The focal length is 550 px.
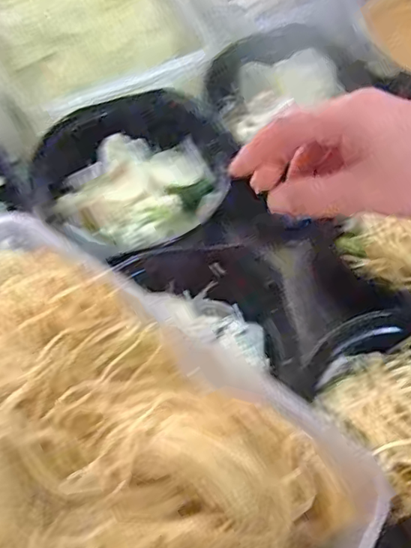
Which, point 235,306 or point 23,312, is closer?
point 23,312

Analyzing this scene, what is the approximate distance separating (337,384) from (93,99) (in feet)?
1.23

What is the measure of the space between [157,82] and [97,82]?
6.9cm

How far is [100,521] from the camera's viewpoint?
0.28m

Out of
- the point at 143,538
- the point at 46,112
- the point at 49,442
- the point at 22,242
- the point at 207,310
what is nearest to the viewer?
the point at 143,538

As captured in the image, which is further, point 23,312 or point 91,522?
point 23,312

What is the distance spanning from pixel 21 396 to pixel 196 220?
243mm

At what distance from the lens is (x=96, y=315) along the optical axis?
34.0 cm

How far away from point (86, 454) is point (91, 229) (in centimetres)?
25.4

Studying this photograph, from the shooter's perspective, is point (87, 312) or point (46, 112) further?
point (46, 112)

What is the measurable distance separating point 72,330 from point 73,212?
21.4cm

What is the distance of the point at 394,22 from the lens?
2.079 feet

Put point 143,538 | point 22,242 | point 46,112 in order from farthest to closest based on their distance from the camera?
point 46,112 > point 22,242 > point 143,538

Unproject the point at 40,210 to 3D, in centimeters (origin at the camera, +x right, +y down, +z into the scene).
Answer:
(-15.0, -5.9, 52.1)

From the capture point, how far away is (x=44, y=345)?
0.33m

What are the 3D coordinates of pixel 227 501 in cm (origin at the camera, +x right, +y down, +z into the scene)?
(1.1, 11.2, 27.5)

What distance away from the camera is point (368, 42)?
0.56 meters

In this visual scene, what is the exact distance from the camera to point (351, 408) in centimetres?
40.7

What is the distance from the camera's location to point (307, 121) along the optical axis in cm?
26.6

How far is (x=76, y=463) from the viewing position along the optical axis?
1.007ft

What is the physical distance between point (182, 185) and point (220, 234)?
6.4 cm

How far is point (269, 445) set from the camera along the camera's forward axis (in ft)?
1.05

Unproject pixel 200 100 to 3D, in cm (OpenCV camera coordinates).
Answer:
(-0.4, -17.7, 55.5)
